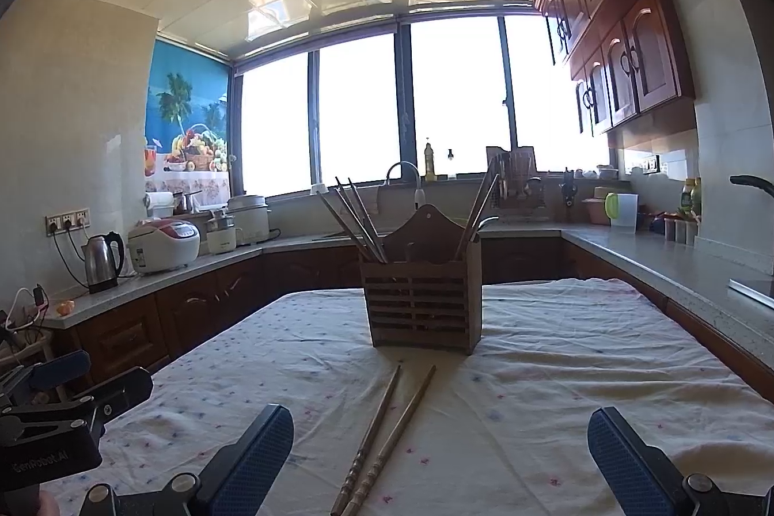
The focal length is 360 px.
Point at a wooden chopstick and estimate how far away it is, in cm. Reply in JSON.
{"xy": [387, 448], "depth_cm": 26.7}
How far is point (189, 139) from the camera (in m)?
1.705
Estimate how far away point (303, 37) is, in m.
1.896
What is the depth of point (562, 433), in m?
0.270
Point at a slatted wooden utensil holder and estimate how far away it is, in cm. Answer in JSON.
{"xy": [422, 298], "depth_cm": 44.3}
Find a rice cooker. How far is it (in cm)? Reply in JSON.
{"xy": [160, 243], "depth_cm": 107.3}
